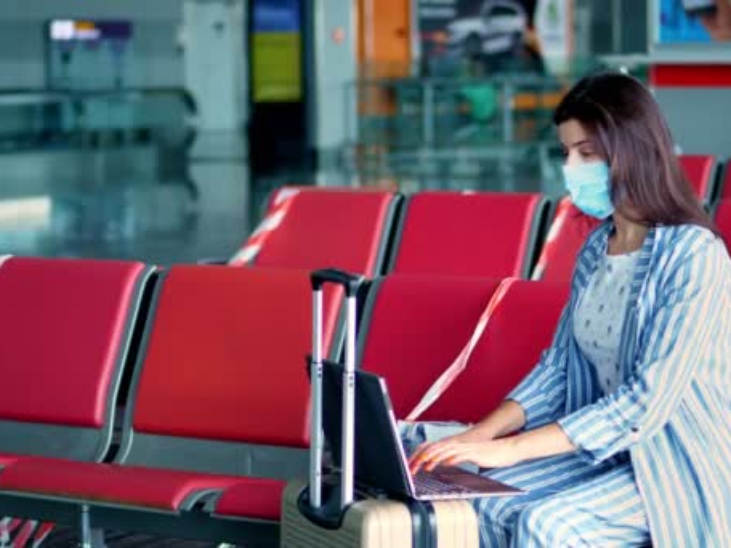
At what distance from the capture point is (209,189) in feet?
64.0

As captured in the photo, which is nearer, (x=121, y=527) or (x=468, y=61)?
(x=121, y=527)

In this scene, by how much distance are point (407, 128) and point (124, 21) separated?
22.2 feet

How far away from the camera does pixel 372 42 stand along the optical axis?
1029 inches

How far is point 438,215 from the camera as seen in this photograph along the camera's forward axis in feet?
23.4

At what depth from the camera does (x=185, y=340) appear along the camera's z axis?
16.4 ft

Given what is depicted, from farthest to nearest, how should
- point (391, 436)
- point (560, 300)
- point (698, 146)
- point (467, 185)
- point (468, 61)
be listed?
1. point (468, 61)
2. point (467, 185)
3. point (698, 146)
4. point (560, 300)
5. point (391, 436)

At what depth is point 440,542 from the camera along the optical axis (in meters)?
3.55

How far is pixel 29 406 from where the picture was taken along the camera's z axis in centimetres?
512

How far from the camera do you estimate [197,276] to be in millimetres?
5081

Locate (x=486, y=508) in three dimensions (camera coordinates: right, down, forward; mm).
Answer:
(237, 460, 3692)

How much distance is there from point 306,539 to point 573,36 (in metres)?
22.1

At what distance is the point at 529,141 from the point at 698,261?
1927 centimetres

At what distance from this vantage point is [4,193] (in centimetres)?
1916

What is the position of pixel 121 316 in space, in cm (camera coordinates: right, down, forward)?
(-66, 11, 508)

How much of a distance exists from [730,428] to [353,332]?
2.52ft

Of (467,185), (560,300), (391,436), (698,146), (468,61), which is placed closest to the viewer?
(391,436)

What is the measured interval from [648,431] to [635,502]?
5.5 inches

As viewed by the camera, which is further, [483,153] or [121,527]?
[483,153]

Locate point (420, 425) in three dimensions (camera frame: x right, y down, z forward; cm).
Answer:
(12, 33, 405)

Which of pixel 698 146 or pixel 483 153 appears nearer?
pixel 698 146

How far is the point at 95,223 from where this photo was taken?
15.8 meters

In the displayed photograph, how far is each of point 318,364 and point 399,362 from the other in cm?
96
